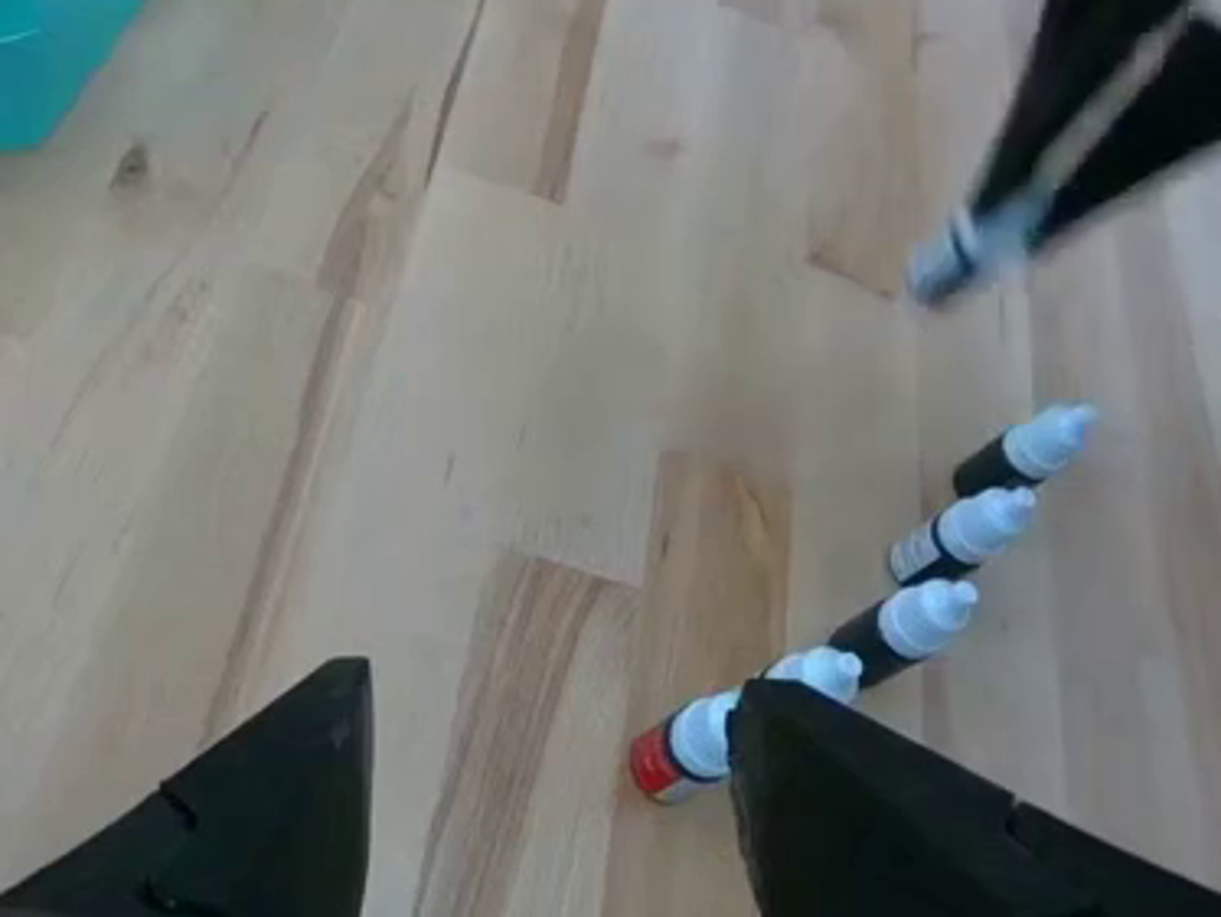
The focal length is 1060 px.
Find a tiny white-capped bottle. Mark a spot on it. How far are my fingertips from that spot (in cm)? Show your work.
Where the fingertips would meet: pixel (563, 710), depth ≈ 11.0 cm
Tiny white-capped bottle: pixel (984, 520), depth ≈ 28.3 cm
Ahead = object depth − fingertip depth = 28.3 − 11.0 = 17.3 cm
Right of the fingertips ≈ 12.9 cm
Down from the fingertips ≈ -2.0 cm
Straight-line distance = √(ahead² + right² + down²) = √(17.3² + 12.9² + (-2.0)²) = 21.7 cm
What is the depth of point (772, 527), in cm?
30.9
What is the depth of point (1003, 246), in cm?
29.2
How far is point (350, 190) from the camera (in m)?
0.324
